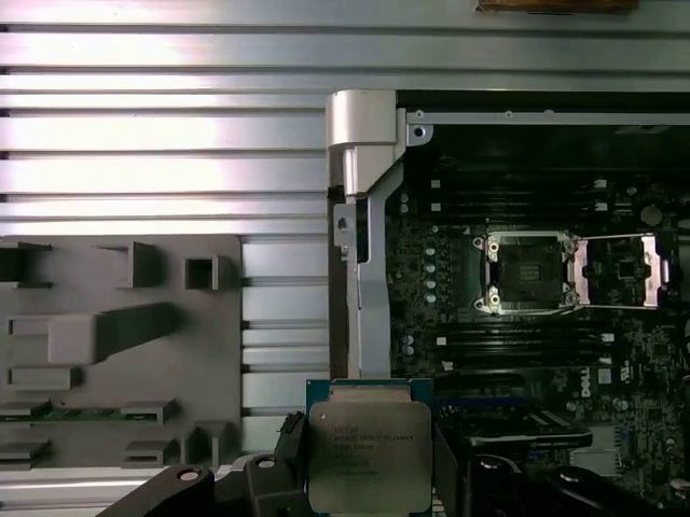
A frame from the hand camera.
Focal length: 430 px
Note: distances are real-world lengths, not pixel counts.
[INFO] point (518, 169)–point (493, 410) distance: 21 cm
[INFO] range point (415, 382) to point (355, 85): 32 cm
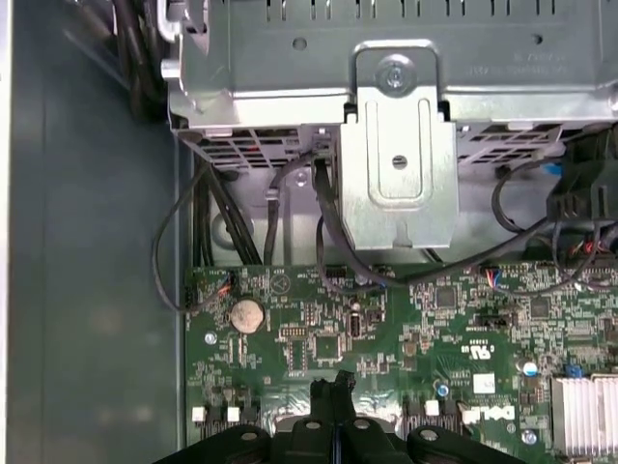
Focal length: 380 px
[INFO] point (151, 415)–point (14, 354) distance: 11 cm
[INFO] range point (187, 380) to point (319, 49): 20 cm
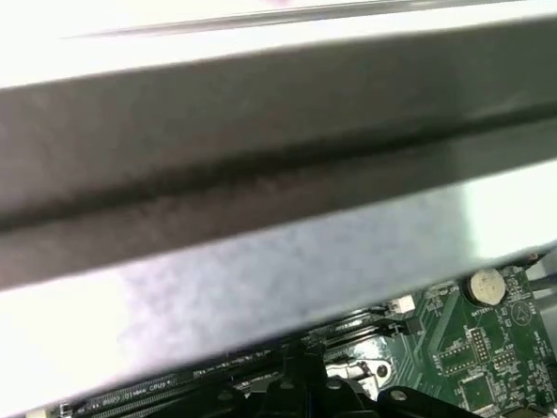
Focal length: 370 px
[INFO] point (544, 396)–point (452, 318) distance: 6 cm
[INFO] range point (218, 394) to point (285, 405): 2 cm
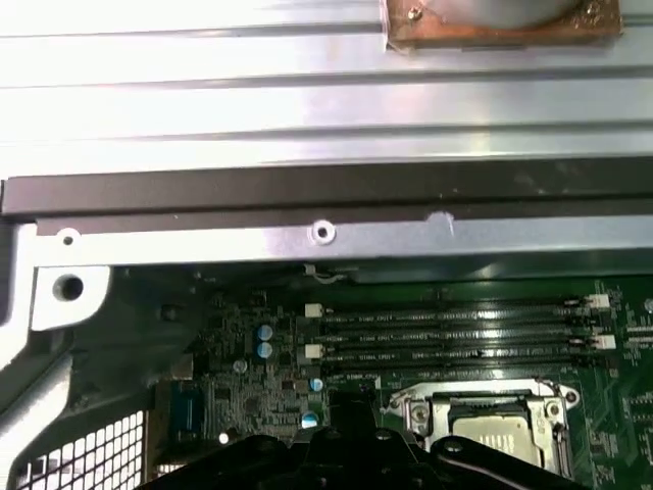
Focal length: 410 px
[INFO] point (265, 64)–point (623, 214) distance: 25 cm
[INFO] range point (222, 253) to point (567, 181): 7 cm
